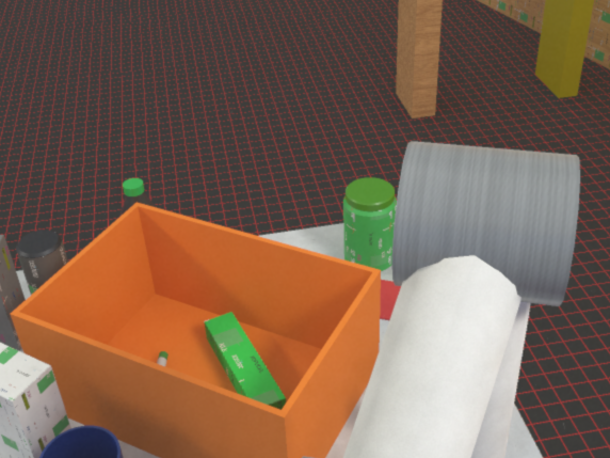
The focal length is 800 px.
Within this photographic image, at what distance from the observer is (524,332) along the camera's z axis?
515 millimetres

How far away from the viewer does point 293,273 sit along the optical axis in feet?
3.516

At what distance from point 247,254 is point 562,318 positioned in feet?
4.814

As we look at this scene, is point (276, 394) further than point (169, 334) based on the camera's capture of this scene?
No

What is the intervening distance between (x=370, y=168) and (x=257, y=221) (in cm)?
51.4

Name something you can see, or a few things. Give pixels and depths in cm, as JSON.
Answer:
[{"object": "jar", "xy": [369, 222], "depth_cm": 119.9}]

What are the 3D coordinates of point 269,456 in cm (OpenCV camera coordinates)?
(-3.9, 24.9, 87.6)

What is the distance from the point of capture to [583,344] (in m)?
2.211

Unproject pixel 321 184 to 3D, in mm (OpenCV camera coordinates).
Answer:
(60, -163, 2904)

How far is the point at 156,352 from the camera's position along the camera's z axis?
44.83 inches

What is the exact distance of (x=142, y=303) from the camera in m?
1.216

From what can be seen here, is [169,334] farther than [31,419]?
Yes

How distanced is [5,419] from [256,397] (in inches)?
11.91

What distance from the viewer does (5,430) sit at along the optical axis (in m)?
0.908

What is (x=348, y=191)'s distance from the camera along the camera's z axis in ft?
3.976

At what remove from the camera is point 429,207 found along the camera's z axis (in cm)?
44.5

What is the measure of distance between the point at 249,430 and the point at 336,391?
138 mm
